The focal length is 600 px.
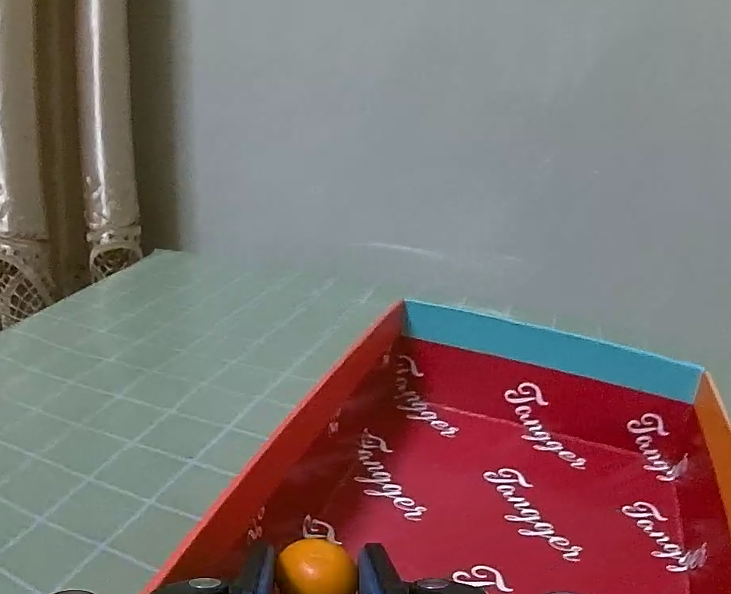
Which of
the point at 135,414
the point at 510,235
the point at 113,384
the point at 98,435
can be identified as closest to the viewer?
the point at 98,435

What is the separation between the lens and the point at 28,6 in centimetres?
47.5

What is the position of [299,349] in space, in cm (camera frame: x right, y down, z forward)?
(-4.2, 3.3, 37.7)

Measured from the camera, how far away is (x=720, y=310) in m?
0.46

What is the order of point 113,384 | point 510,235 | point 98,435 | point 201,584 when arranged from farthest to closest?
point 510,235 > point 113,384 > point 98,435 > point 201,584

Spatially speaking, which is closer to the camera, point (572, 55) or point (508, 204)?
point (572, 55)

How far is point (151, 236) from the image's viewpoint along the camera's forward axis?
0.66 m

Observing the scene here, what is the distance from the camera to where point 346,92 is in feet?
1.76

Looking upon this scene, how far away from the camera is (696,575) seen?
0.19 meters

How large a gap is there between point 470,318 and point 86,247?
47.4 centimetres

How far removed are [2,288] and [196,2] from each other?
355 mm

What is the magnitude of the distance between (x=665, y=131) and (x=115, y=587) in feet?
1.62

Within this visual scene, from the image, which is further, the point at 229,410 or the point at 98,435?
the point at 229,410

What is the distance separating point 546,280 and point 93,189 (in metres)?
0.45

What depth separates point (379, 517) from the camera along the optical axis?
22.9 centimetres

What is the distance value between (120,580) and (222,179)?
1.586ft

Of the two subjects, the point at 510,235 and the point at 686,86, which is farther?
the point at 510,235

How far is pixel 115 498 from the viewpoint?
0.749 feet

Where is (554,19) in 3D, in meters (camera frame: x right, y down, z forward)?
(0.159, -0.239, 0.452)

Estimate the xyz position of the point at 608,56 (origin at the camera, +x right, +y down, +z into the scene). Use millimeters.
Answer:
(201, -207, 444)

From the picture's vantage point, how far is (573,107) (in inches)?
18.42

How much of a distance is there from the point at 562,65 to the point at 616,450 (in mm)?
327

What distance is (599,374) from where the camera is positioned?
281 millimetres
